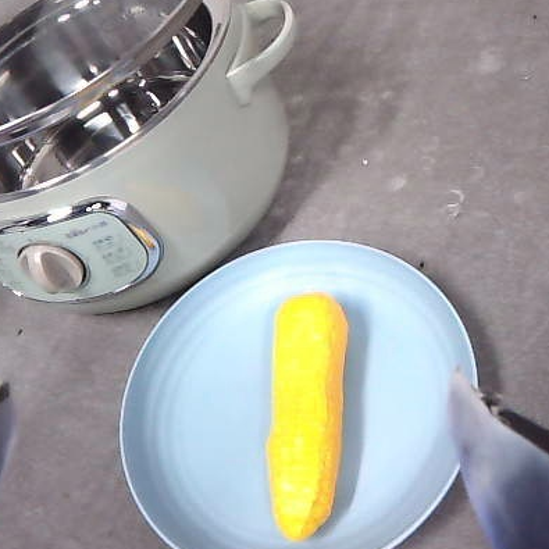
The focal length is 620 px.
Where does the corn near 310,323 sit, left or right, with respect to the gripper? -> right
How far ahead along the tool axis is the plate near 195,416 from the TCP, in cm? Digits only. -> 20.4
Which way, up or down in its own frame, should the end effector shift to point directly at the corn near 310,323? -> down
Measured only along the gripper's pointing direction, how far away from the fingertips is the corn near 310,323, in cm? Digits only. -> 19.2
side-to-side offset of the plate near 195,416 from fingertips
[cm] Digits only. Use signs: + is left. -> +2.4
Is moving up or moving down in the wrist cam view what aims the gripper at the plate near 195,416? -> down
